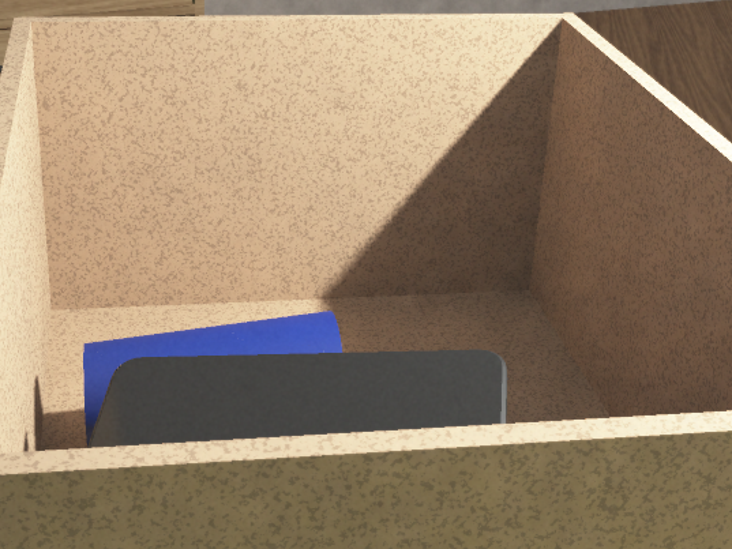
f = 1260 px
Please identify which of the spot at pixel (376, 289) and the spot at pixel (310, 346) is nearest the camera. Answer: the spot at pixel (310, 346)
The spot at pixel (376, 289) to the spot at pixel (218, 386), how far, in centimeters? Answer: 26.8 cm
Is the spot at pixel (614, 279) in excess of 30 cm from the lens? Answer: yes
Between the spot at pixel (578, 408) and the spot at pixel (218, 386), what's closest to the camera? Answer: the spot at pixel (218, 386)
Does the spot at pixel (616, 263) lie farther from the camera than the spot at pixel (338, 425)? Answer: yes
